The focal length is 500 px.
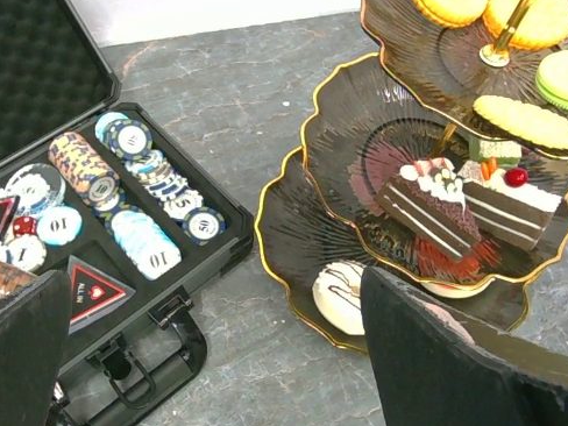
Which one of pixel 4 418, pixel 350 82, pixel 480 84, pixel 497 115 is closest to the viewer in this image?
pixel 4 418

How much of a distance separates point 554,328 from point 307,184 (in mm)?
251

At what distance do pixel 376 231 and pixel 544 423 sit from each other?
0.29 meters

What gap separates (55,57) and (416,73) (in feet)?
1.27

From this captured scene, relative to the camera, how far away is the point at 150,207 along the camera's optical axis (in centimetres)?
44.8

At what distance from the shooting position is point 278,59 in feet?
2.09

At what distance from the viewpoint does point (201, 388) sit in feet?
1.36

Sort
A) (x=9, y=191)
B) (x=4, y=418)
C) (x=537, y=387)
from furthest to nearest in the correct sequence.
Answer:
(x=9, y=191) > (x=4, y=418) > (x=537, y=387)

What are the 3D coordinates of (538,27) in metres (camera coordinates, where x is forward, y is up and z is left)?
(0.300, 0.103, -0.140)

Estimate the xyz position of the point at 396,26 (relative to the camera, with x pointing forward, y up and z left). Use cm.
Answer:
(28.9, 10.4, -6.1)

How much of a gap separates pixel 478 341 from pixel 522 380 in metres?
0.02

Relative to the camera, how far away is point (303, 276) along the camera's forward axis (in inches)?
17.34

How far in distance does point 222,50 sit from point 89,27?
18.1 centimetres

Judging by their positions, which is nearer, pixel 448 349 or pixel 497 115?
pixel 448 349

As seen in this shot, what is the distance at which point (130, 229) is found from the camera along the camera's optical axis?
43.6 cm

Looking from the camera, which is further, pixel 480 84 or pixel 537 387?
pixel 480 84

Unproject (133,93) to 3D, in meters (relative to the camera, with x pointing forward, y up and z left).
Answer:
(0.589, 0.144, 0.182)

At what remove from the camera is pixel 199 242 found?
442 millimetres

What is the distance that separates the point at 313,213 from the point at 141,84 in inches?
10.98

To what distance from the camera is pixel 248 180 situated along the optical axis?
53.2 centimetres

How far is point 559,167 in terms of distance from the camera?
396 mm

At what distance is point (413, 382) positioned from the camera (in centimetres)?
11.1

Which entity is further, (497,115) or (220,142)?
(220,142)
